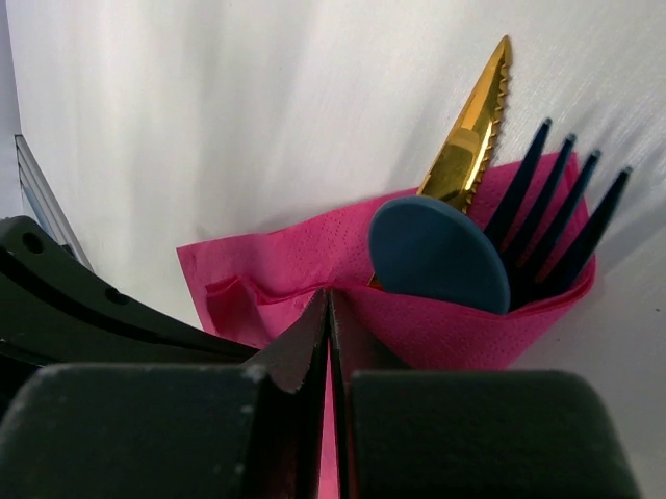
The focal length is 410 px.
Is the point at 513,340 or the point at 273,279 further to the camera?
the point at 273,279

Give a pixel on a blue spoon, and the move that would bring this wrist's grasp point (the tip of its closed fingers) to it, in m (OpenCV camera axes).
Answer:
[437,255], offset (0.030, -0.016, -0.043)

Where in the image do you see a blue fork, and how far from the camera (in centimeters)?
[560, 216], 9.1 centimeters

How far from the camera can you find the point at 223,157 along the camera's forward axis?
0.194m

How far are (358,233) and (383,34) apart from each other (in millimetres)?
61

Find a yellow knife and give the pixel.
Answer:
(474,135)

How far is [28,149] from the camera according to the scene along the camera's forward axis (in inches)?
21.33

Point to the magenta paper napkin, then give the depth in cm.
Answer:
(282, 272), 17.2 cm

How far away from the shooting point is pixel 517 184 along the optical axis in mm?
97

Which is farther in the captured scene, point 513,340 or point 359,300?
point 359,300

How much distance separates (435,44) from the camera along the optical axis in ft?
0.353

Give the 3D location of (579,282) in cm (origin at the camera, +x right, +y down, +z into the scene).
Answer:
(5.5, 0.8, 9.2)

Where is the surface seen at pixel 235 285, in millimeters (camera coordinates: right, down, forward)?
(-47, 17, 194)

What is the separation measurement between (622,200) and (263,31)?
5.29 inches

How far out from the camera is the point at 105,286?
0.497ft

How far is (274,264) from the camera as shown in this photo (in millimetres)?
174

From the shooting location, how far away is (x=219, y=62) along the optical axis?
0.592 ft

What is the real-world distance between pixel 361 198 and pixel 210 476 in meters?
0.115

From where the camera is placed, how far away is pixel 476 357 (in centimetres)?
10.9

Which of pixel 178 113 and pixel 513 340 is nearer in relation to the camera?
pixel 513 340

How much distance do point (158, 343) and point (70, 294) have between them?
1.34 inches
